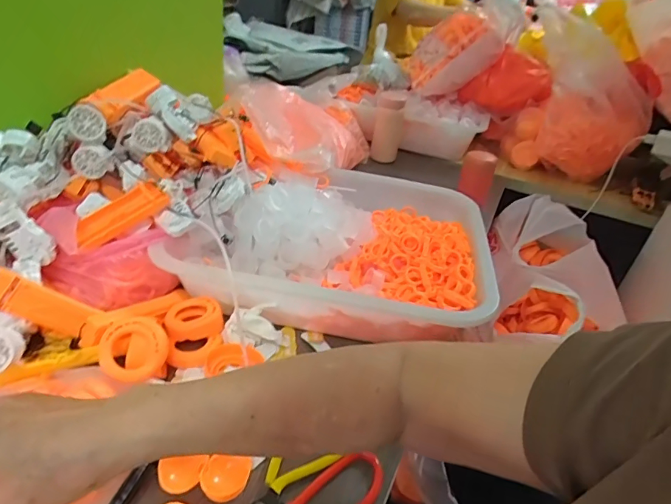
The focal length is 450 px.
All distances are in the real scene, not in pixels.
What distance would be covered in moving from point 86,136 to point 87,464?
0.361m

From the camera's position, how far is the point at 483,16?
903 millimetres

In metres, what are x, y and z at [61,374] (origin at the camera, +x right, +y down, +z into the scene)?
(-0.249, 0.110, 0.404)

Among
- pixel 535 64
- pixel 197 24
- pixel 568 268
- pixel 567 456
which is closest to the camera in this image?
pixel 567 456

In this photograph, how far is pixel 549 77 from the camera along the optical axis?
3.039ft

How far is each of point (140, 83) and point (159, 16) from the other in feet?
0.658

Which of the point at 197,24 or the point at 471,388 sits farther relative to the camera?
the point at 197,24

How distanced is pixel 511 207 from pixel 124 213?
67.2 centimetres

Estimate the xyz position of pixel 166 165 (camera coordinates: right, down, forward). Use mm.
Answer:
(-199, -102, 527)

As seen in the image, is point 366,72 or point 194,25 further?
point 366,72

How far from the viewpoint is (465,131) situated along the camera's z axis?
2.995 feet

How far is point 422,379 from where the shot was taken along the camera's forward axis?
0.300 metres

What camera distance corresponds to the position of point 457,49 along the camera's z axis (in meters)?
0.910

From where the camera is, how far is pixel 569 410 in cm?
21.7

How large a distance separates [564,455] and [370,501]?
0.197 meters

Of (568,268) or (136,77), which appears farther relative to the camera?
(568,268)

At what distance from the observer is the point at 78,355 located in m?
0.408

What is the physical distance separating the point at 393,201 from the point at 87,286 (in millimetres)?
405

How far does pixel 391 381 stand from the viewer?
1.006 ft

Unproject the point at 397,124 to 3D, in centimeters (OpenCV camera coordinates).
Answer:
(12.9, -26.3, 92.2)

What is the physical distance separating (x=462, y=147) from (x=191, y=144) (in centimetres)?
61.0

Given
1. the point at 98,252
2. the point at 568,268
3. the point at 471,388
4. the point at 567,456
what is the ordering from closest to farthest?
the point at 567,456 → the point at 471,388 → the point at 98,252 → the point at 568,268

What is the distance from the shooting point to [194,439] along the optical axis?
0.872 ft
